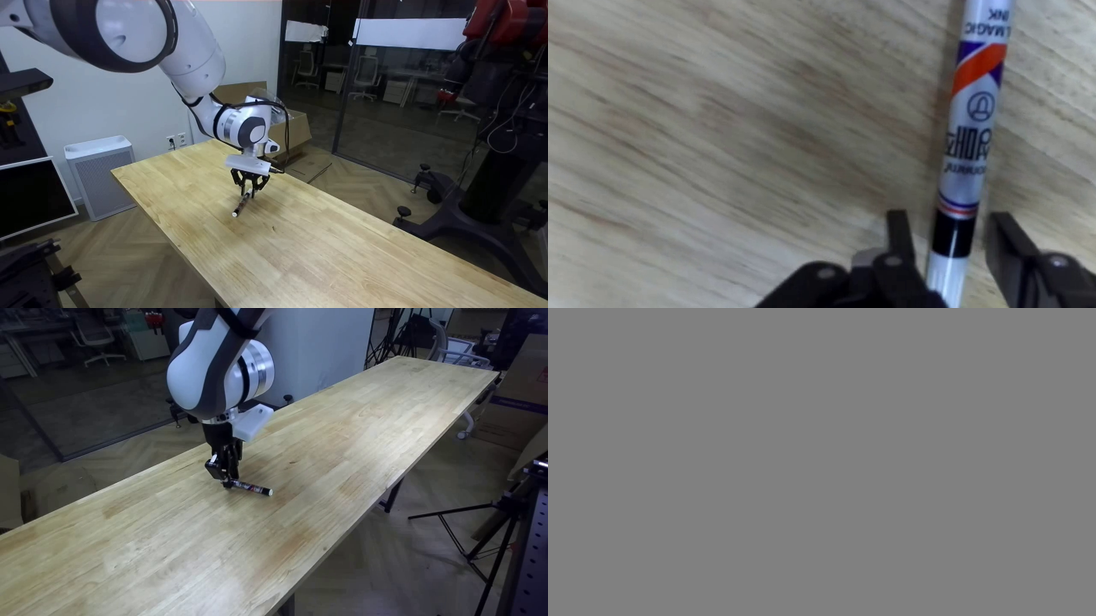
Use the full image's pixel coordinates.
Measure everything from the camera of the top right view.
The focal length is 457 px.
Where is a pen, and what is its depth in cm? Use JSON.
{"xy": [970, 116], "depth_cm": 14.8}
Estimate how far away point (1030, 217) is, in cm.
17.8
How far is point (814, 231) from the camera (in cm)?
17.1
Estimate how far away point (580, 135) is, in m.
0.15
